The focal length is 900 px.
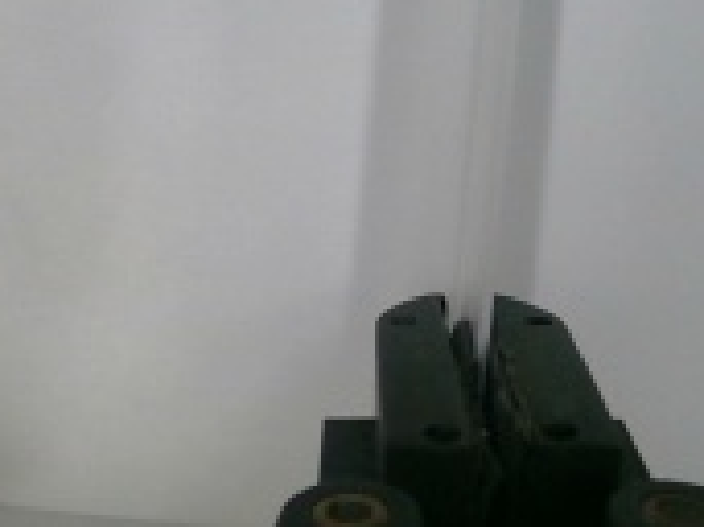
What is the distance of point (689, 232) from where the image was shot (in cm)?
18.3

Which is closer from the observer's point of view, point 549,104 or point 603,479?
point 603,479

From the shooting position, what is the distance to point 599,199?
0.185 meters

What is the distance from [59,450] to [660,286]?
127 millimetres

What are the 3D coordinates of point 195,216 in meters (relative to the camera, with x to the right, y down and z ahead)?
(-0.033, -0.010, 0.189)

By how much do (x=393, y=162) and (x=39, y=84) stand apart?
0.076 m

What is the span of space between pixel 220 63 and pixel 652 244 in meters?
0.097

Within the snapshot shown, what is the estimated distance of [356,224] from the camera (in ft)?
0.610

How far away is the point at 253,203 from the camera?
18.8cm

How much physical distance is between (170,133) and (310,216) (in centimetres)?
3.4

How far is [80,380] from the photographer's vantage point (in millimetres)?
184

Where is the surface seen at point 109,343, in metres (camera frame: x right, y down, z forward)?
(-0.050, 0.017, 0.187)

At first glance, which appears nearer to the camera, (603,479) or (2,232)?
(603,479)

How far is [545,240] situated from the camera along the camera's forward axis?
184 mm

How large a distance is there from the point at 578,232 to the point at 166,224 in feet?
0.281

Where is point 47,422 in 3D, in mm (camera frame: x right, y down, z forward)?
(-62, 32, 181)

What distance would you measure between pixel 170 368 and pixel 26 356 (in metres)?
0.030

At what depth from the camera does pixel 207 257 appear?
0.189 metres

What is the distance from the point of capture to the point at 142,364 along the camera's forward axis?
0.607 ft

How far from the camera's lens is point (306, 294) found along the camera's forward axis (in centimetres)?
18.6
